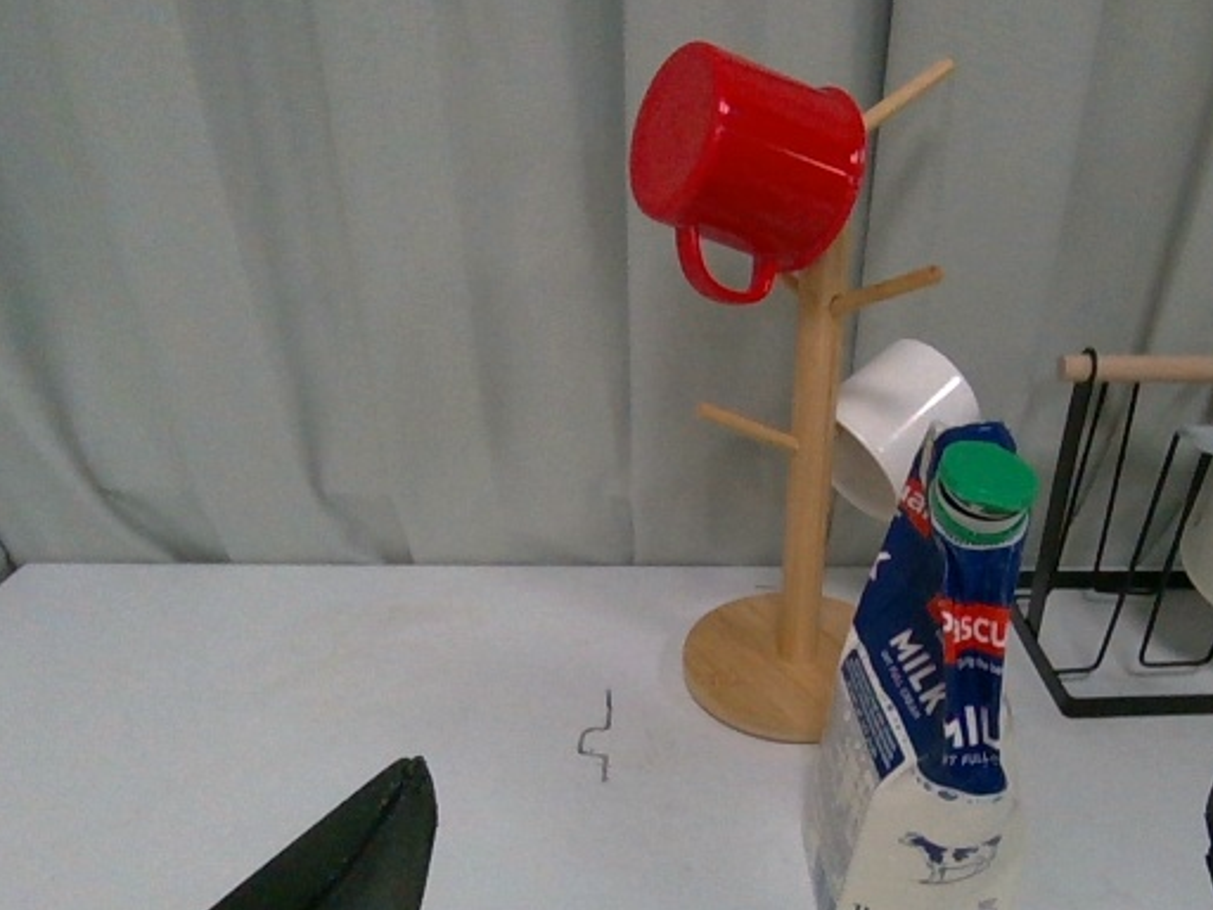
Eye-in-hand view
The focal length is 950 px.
If y counts upward from the bottom of the image, does min(y of the wooden mug tree, y of the red mug) equal the y of the wooden mug tree?
Answer:
yes
Taking the top-left corner as the origin, which would have the minimum y pixel coordinate, the red mug or the wooden mug tree?
Answer:
the red mug
In 'the wooden mug tree is ___ the camera than the red mug', which phrase, closer to or farther from, would make the sentence wrong?
Answer:
closer to
